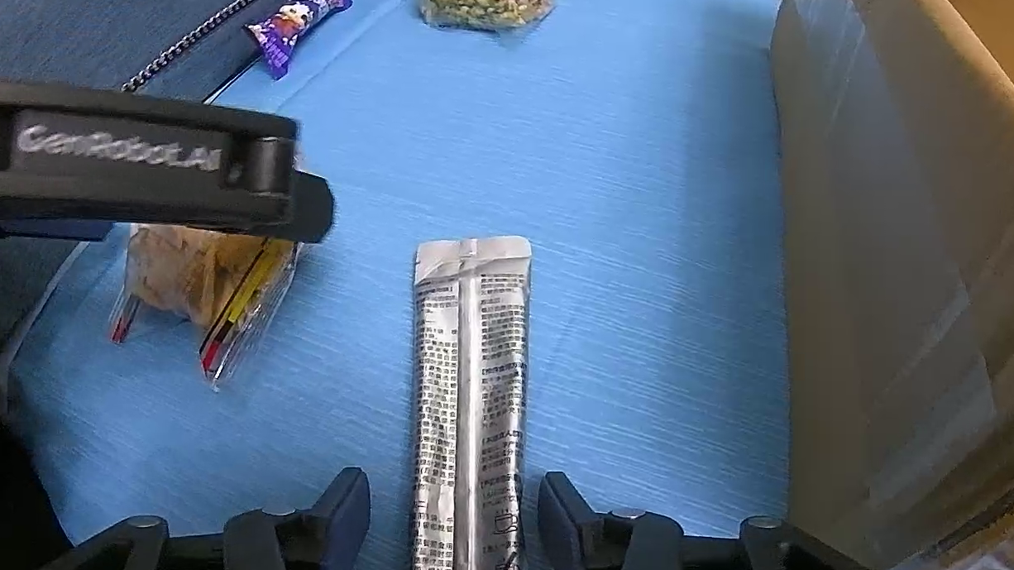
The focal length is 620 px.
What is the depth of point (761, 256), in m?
0.226
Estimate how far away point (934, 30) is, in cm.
9.8
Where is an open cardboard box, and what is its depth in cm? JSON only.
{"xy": [941, 249], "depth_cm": 9.7}
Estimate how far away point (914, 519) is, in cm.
9.2
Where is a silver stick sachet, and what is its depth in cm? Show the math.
Position in the image: (471, 414)
Opposite edges: (413, 445), (523, 445)
Size in pixels = 523 - 413 = 110 px
Real size ≈ 3.1 cm
Depth = focal length · real size / size in pixels = 620 · 3.1 / 110 = 17.5 cm
